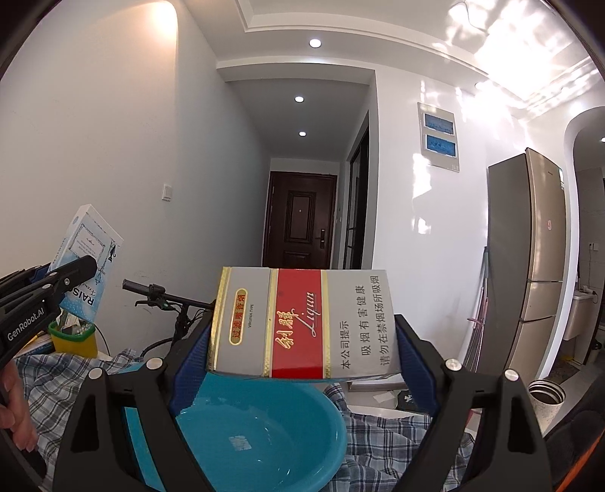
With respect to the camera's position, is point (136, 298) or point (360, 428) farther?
point (136, 298)

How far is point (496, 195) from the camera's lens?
1210 mm

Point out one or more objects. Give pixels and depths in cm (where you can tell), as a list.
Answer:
- cigarette carton (302,321): 10.1 cm
- steel cup (544,397)

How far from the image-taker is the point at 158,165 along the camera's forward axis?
1048 mm

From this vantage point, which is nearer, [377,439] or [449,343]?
[377,439]

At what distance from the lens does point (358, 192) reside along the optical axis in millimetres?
2420

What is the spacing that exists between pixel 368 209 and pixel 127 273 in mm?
1542

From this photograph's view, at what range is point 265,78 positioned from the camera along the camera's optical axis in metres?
1.593

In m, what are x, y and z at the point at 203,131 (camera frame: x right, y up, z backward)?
(-0.733, 0.910, -1.467)

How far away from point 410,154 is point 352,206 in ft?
4.915

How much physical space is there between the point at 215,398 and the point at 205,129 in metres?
1.762

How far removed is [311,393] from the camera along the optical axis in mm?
336

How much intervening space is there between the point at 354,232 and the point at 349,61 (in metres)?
1.793

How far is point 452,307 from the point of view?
1.389 meters

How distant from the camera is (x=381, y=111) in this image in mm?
1325

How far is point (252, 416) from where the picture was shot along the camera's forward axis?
34.1cm

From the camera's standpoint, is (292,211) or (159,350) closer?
(159,350)

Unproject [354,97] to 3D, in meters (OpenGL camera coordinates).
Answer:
(0.501, 1.453, -1.780)
